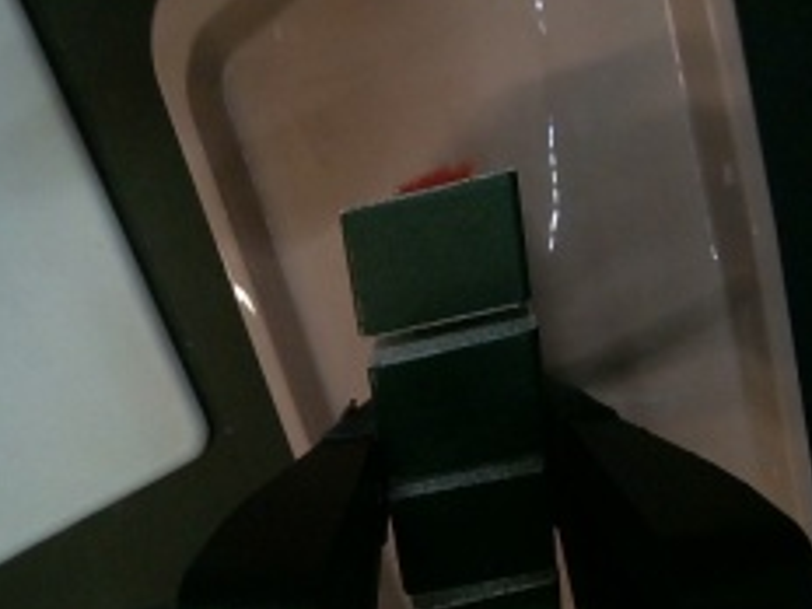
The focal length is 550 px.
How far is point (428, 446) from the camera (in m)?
0.115
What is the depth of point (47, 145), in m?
0.171
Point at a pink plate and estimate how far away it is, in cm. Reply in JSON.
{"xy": [652, 215], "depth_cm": 16.7}
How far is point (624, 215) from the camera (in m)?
0.167
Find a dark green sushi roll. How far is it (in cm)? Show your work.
Pixel: (442, 313)
Opposite edges: (350, 274), (522, 237)
Size in pixels = √((522 − 350)² + (274 − 237)²) = 176 px
Real size ≈ 3.5 cm
Distance = focal length × real size / size in pixels = 550 × 3.5 / 176 = 10.9 cm
